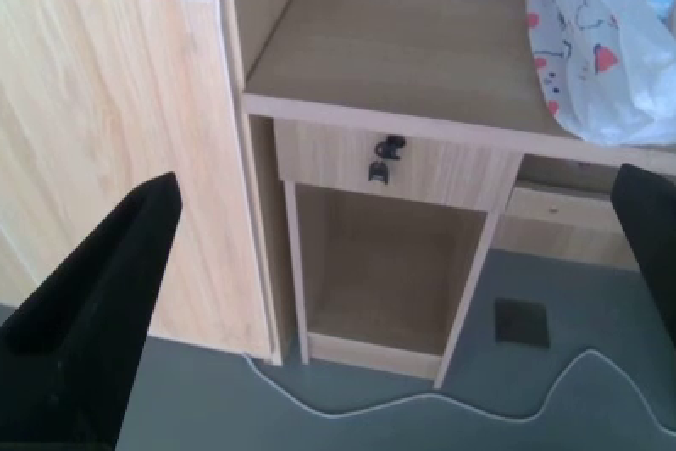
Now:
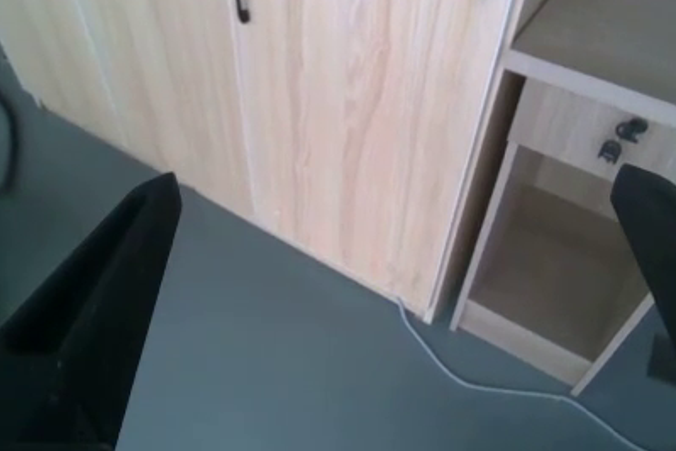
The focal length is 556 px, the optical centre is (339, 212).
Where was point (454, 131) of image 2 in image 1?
[223, 184]
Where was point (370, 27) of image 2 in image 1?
[88, 98]
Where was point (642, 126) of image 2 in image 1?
[400, 141]
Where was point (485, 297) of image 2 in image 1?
[324, 325]
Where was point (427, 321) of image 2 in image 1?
[277, 363]
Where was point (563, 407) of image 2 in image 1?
[430, 404]
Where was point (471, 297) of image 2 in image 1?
[311, 329]
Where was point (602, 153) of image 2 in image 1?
[371, 175]
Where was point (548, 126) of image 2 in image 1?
[313, 159]
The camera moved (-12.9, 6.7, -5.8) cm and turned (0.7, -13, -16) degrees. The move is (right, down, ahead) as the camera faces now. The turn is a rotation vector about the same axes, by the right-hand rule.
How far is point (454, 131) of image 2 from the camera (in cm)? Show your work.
Match in image 1: (223, 184)
Lens distortion: small
Corrected for the turn = (223, 184) rotated by (-0.7, 13, 16) degrees = (360, 178)
Parallax in x = 360 - 454 = -94 px
Pixels from centre = 360 - 339 = 21 px
Depth = (focal length * move right - pixels from centre * move ahead) / parallax = (556 * (-12.9) - 21 * (-5.8)) / (-94) = (-7172.4 - (-121.8)) / (-94) = -7050.6 / (-94) = 75.0 cm
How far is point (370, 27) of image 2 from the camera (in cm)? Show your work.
Match in image 1: (88, 98)
Lens distortion: small
Corrected for the turn = (88, 98) rotated by (-0.7, 13, 16) degrees = (263, 68)
Parallax in x = 263 - 370 = -107 px
Pixels from centre = 263 - 339 = -76 px
Depth = (focal length * move right - pixels from centre * move ahead) / parallax = (556 * (-12.9) - (-76) * (-5.8)) / (-107) = (-7172.4 - 440.8) / (-107) = -7613.2 / (-107) = 71.2 cm
